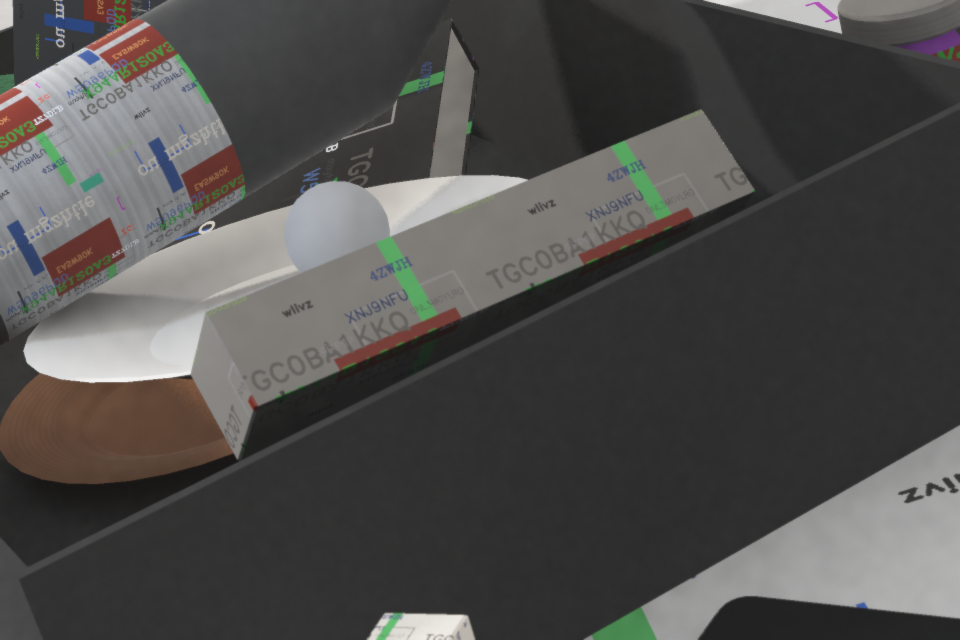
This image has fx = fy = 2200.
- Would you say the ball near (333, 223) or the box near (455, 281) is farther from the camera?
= ball
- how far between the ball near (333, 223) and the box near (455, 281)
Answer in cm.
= 14.0
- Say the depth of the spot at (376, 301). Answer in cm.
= 73.5
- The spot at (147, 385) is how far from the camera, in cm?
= 102.9
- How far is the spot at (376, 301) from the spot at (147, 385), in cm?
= 32.0
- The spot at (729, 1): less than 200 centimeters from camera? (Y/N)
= Y
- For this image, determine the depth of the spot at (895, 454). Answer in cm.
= 81.6
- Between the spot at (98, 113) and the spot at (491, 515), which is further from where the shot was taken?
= spot at (98, 113)
